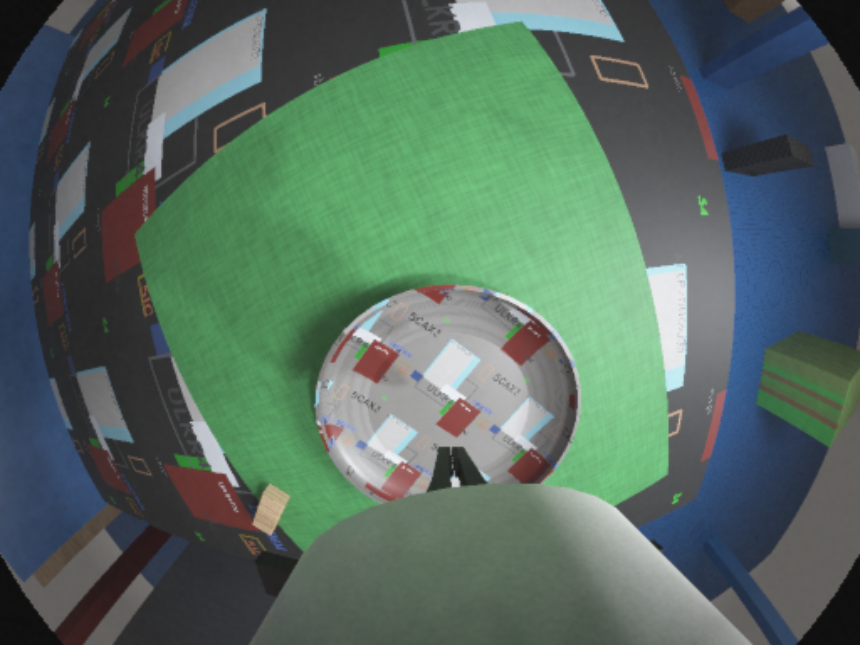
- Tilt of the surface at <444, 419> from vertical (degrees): 90
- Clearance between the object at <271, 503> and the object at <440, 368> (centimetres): 9.3
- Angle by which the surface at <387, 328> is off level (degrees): 22
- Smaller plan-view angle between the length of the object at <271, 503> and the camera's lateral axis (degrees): 60
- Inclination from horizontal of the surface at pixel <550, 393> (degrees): 22
